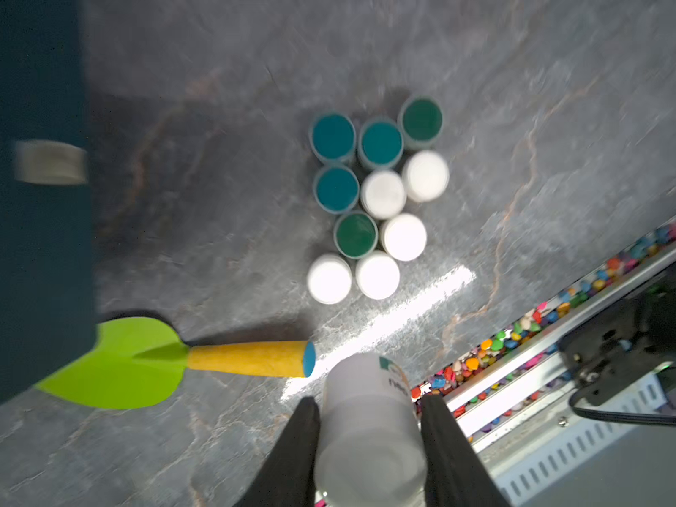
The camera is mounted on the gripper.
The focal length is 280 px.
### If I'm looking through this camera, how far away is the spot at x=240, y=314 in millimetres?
251

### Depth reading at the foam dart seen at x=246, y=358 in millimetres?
227

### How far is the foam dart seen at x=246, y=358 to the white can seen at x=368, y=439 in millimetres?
184

